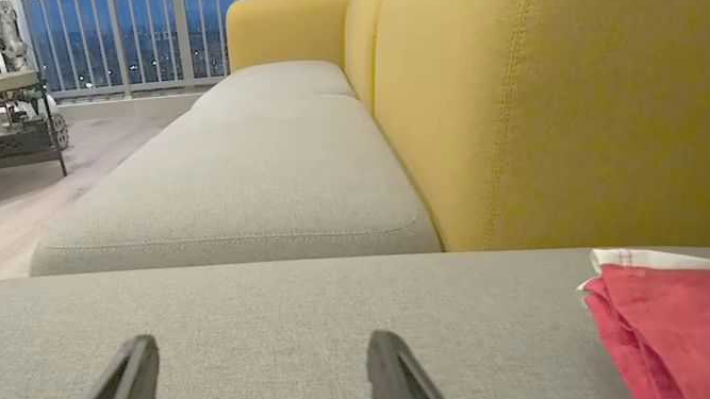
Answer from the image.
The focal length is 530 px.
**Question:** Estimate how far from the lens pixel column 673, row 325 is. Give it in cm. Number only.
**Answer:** 27.6

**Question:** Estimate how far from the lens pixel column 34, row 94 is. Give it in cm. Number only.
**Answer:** 279.1

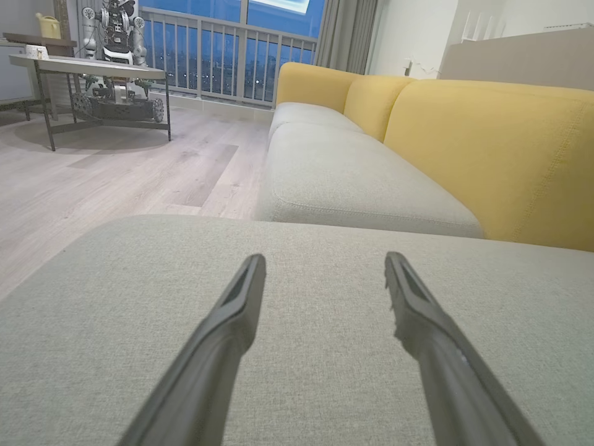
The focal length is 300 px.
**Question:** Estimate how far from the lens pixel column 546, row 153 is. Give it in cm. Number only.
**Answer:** 62.7

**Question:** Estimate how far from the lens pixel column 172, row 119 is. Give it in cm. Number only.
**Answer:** 298.3

